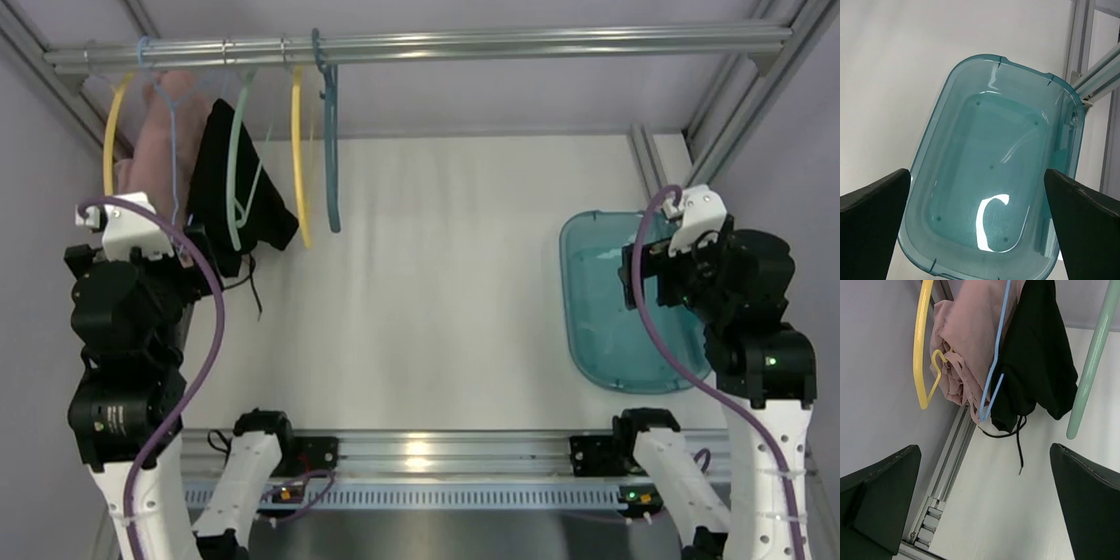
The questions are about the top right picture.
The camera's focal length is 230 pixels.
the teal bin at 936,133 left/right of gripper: left
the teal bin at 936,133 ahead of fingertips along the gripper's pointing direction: 6.9 inches
